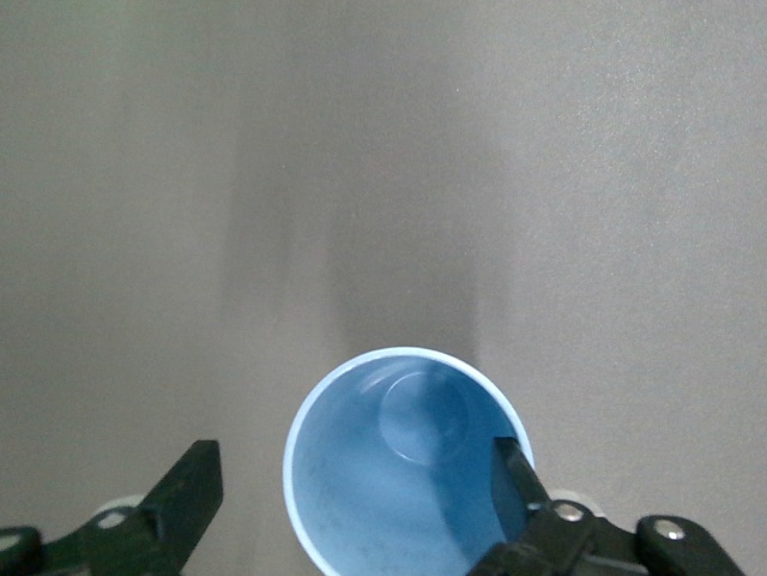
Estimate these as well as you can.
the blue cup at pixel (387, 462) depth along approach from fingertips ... 6.5 cm.
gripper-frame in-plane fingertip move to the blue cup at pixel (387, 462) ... 1.0 cm to the right, then 2.8 cm down.
